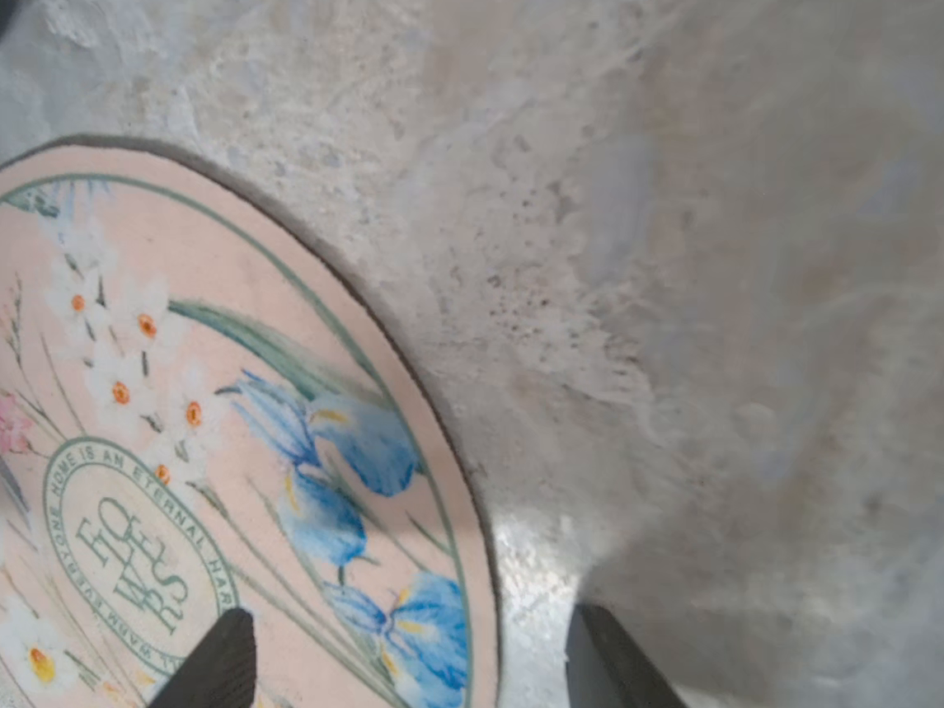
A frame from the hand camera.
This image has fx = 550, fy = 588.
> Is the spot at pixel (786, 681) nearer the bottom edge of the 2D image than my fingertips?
Yes.
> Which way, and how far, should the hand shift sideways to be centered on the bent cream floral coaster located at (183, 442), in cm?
Roughly 5.3 centimeters left.
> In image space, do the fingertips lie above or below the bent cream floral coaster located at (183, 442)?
In the image, the fingertips are below the bent cream floral coaster located at (183, 442).
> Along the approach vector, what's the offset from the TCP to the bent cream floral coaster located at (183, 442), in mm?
Around 37 millimeters forward.
